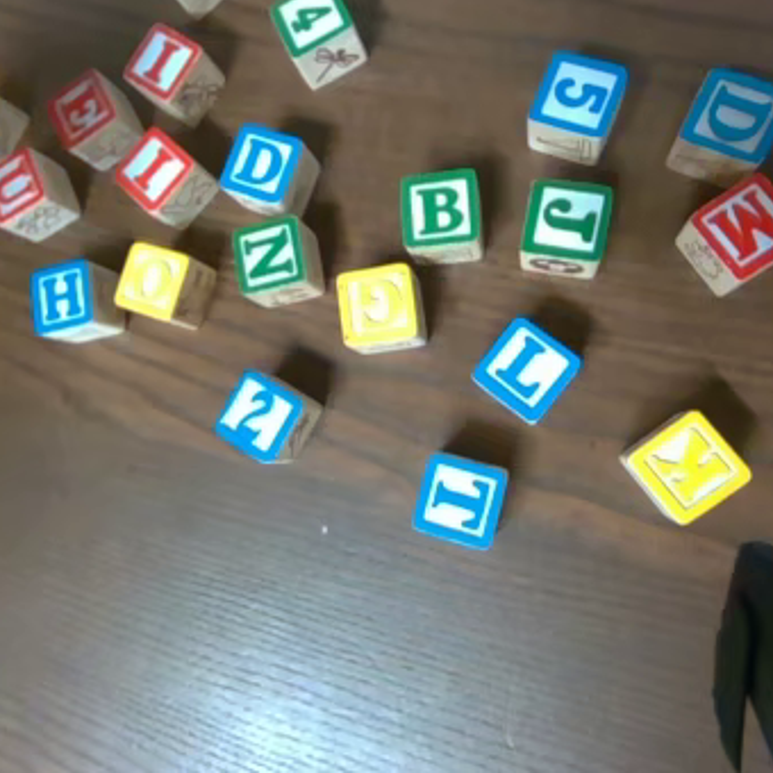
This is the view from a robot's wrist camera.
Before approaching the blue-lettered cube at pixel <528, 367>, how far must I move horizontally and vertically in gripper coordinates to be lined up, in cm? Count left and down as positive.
-7.4, 4.6
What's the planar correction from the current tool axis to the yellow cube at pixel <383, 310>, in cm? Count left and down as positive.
-2.1, 3.3
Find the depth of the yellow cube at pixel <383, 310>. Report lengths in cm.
29.4
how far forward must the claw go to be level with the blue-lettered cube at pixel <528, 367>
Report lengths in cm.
18.0
